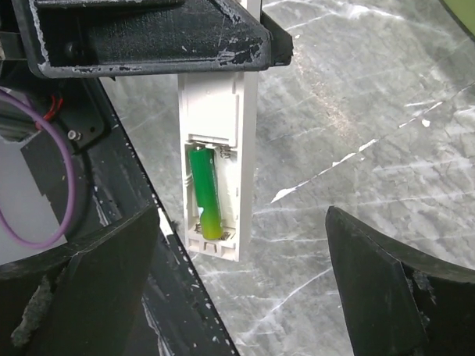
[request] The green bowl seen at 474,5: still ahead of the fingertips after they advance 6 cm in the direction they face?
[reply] Yes
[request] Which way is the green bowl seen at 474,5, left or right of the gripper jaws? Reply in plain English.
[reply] To grasp the green bowl seen at 474,5, the jaws have to slide right.
